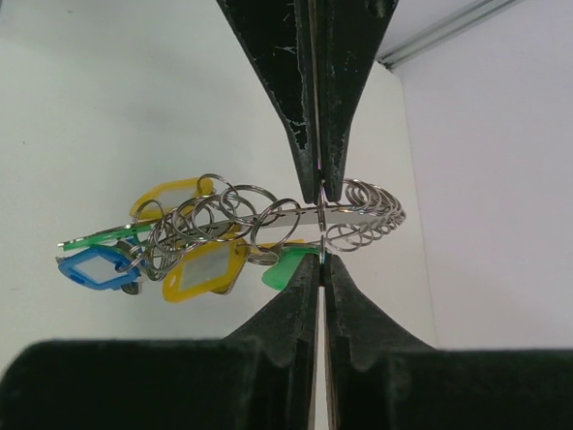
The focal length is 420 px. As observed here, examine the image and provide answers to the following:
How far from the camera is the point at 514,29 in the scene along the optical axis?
0.737 m

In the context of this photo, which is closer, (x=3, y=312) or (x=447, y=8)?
(x=3, y=312)

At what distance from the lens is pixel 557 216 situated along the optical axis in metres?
0.635

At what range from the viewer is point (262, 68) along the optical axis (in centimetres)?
10.7

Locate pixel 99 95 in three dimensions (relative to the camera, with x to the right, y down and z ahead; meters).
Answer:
(-0.177, -0.114, 0.413)

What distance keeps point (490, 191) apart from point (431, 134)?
18.1cm

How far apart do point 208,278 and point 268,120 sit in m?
0.431

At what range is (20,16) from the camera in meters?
0.383

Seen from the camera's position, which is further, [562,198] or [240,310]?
[562,198]

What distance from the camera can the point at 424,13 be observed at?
815mm

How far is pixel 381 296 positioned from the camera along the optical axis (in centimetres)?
66.4

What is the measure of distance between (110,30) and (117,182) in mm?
163

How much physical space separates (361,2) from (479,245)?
71.5 centimetres

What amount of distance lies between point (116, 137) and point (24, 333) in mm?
188

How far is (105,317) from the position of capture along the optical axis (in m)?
0.367

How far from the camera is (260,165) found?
1.780ft

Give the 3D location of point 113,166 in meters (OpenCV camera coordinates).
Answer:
(-0.161, -0.046, 0.406)

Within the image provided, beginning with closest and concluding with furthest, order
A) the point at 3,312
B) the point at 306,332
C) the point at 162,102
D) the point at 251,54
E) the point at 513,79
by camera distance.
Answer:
the point at 306,332 < the point at 251,54 < the point at 3,312 < the point at 162,102 < the point at 513,79

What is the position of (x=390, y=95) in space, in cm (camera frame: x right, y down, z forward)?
(22.0, -25.2, 85.8)

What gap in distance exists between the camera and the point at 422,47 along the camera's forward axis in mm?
875

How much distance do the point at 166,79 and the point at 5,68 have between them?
150 mm

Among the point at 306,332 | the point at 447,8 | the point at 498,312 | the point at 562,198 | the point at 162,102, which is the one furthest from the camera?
the point at 447,8

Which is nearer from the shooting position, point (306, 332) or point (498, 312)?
point (306, 332)
